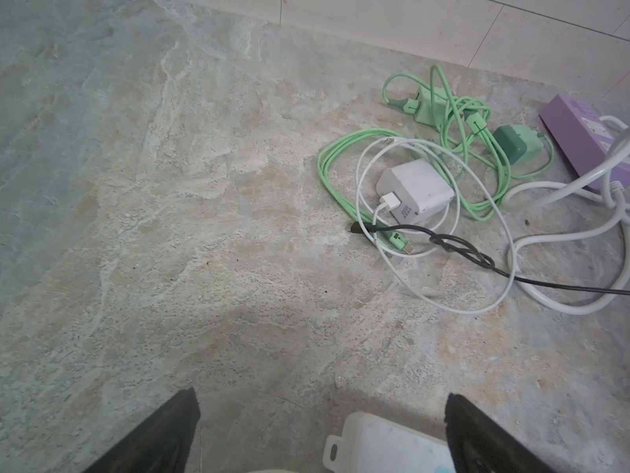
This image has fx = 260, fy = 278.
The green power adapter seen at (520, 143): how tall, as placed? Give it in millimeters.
28 millimeters
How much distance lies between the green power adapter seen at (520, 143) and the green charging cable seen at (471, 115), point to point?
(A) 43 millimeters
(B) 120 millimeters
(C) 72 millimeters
(C)
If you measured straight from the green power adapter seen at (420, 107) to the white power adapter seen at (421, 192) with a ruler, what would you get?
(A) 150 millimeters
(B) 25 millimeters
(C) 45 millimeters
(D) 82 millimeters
(A)
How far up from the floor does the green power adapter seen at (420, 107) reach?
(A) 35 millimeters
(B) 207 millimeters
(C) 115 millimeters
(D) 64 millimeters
(A)
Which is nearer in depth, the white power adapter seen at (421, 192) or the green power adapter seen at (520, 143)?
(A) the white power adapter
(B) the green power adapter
(A)
